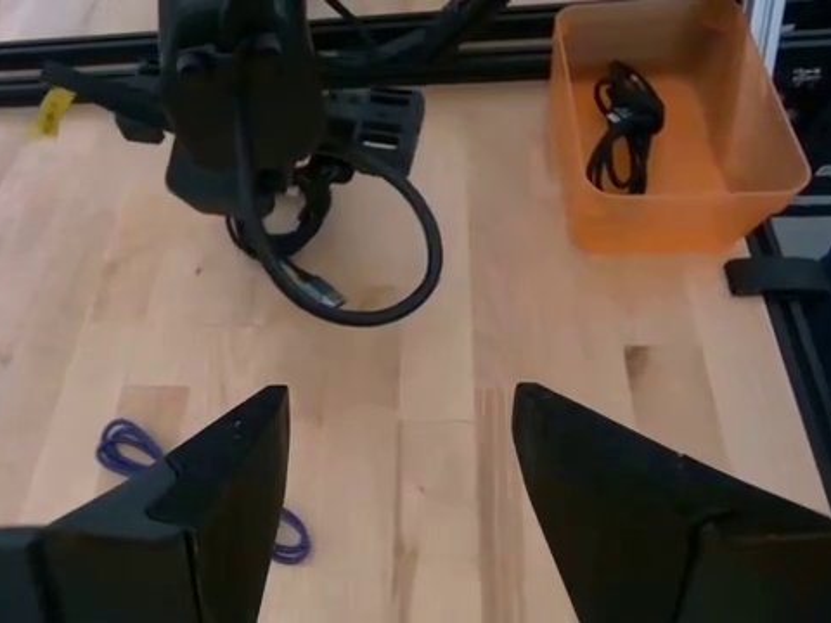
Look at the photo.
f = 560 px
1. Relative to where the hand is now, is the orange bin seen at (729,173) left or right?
Should be right.
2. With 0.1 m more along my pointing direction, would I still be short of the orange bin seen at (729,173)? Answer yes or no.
yes
